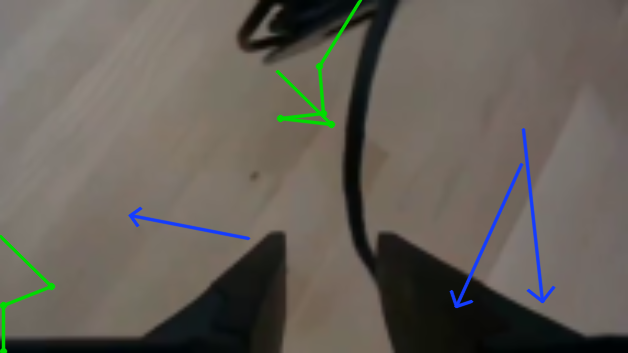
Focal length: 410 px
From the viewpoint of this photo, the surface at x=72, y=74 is 22.9 centimeters away.
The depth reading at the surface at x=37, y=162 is 21.5 centimeters.
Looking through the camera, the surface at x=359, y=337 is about 22.2 centimeters away.
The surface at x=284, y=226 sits 22.9 centimeters from the camera.
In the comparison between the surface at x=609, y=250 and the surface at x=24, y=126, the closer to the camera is the surface at x=24, y=126.
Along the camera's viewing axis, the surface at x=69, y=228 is 21.0 centimeters out.
